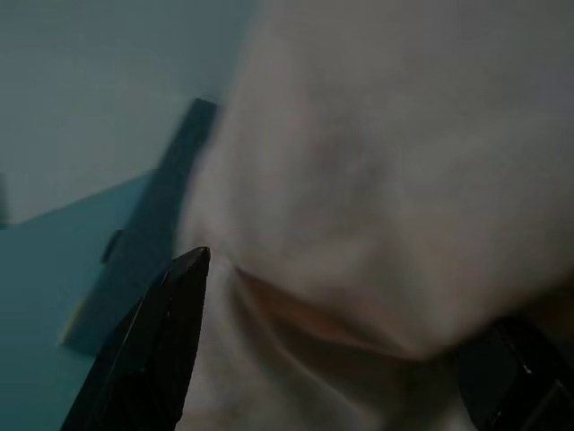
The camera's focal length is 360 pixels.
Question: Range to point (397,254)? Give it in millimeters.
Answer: around 79 mm

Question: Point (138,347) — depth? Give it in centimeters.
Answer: around 7.1 cm

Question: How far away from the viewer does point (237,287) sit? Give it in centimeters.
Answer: around 10.9 cm

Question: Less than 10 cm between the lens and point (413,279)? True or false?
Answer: true

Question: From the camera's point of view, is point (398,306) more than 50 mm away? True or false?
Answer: true

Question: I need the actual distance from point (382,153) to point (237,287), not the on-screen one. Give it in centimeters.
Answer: around 5.9 cm

